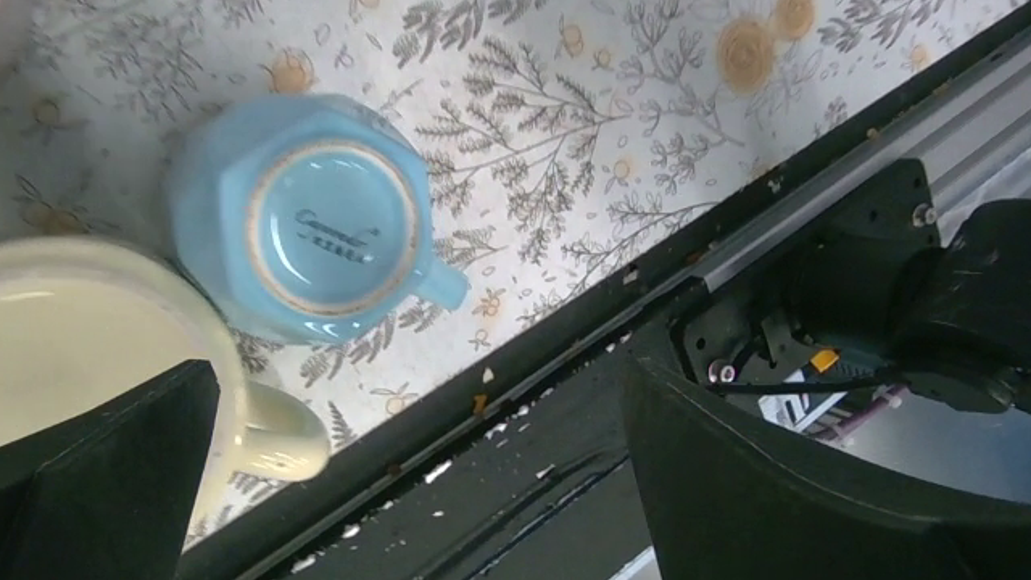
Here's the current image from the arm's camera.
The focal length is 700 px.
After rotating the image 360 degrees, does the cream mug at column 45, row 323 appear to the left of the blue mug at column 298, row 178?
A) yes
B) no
A)
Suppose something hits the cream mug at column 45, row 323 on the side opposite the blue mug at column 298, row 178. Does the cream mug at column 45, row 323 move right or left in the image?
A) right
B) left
A)
